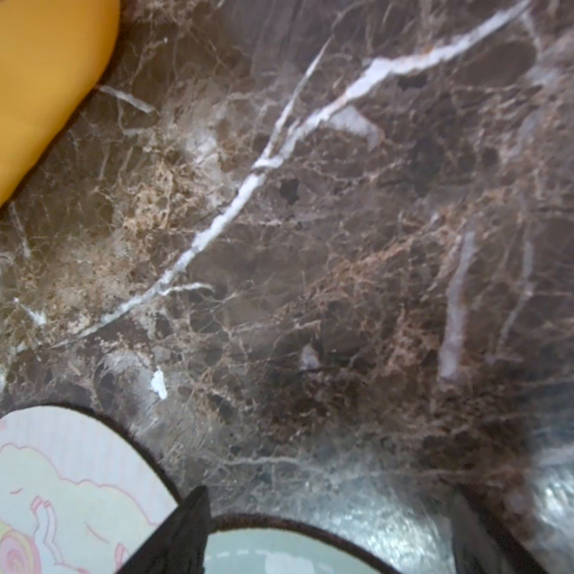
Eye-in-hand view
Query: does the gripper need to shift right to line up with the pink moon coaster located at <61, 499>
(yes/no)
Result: no
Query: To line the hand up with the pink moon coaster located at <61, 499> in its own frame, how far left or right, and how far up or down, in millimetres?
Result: 129 to the left and 62 down
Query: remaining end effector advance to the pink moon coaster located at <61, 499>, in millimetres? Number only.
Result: 30
